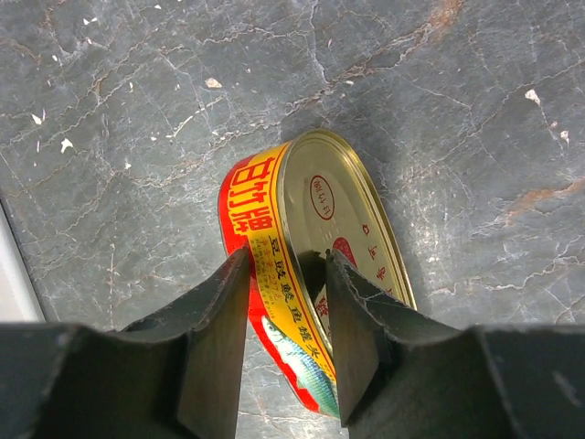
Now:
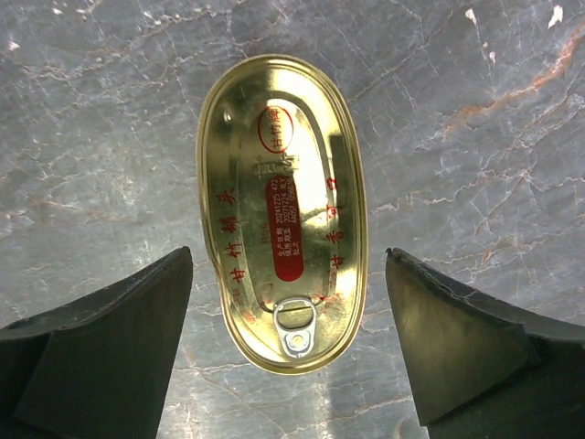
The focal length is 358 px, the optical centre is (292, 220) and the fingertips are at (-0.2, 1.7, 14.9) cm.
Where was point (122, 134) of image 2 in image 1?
[201, 226]
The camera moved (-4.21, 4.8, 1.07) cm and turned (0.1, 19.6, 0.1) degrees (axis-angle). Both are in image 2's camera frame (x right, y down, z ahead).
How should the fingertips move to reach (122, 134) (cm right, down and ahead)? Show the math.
Match in image 1: (201, 226)
Lens distortion: small
Corrected for the turn = (201, 226) rotated by (-0.1, -19.6, -0.1) degrees = (52, 228)
Parallax in y = 228 - 134 = 94 px
Pixels from centre = 228 - 220 = 8 px
Depth = (focal length * move down - pixels from centre * move ahead) / parallax = (358 * 4.8 - 8 * 1.07) / 94 = (1718.4 - 8.56) / 94 = 1709.84 / 94 = 18.2 cm
Right of the camera = (x - centre x) * depth / focal length = (122 - 292) * 18.2 / 358 = -8.6 cm
Down from the camera = (y - centre y) * depth / focal length = (134 - 220) * 18.2 / 358 = -4.4 cm
From the fingertips = (right, down, depth) - fingertips = (-8.6, -4.4, 18.2) - (-0.2, 1.7, 14.9) = (-8.4, -6.1, 3.3) cm
Would the fingertips close on that exact spot? no
